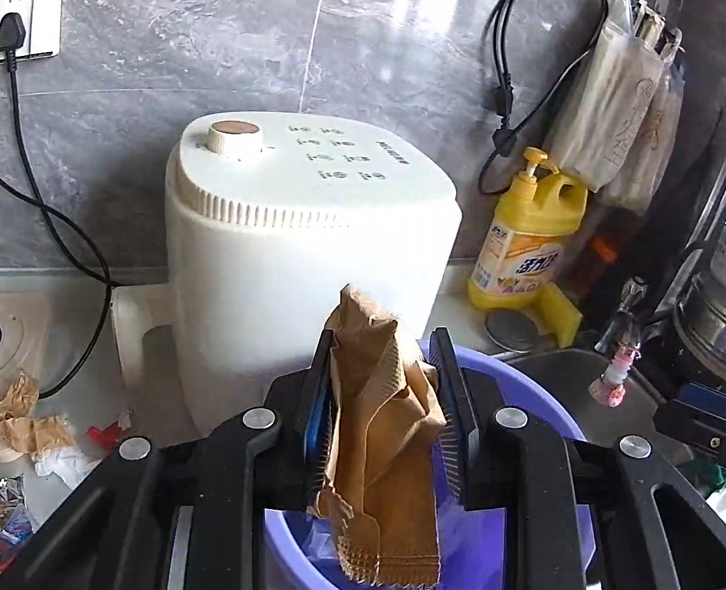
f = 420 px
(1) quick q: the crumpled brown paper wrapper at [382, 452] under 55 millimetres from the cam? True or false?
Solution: false
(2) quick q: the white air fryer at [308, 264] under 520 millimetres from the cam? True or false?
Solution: true
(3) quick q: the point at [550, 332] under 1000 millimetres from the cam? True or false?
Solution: true
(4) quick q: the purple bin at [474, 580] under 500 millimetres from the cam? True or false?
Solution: true
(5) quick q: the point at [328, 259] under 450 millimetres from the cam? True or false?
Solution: true
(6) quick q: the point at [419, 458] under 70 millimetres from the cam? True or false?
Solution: false
